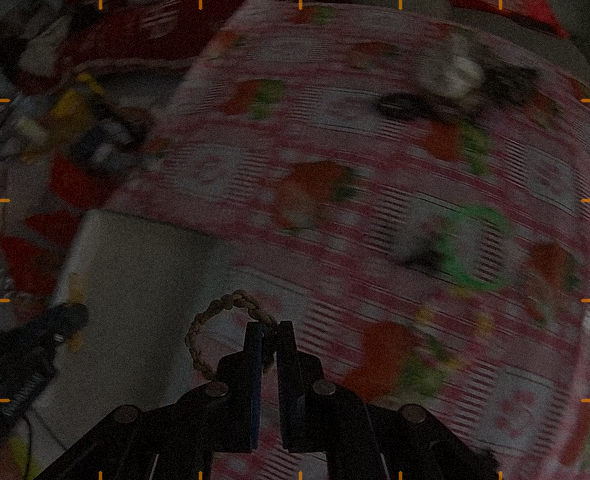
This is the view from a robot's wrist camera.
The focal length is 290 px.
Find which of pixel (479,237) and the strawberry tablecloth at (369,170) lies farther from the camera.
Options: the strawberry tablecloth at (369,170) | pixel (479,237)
the strawberry tablecloth at (369,170)
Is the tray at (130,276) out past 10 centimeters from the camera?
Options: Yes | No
Yes
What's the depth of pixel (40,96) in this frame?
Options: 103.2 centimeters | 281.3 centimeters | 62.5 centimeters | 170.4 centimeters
170.4 centimeters
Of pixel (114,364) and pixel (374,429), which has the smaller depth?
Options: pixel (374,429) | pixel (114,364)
pixel (374,429)
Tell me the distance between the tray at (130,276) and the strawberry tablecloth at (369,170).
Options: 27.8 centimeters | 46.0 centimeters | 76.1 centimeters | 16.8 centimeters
27.8 centimeters
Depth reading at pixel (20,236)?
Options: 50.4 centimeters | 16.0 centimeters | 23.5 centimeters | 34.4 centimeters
50.4 centimeters
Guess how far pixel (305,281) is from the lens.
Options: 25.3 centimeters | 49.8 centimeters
25.3 centimeters
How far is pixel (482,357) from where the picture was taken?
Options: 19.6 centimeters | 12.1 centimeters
19.6 centimeters
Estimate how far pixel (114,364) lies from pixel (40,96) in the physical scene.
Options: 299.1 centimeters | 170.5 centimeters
299.1 centimeters
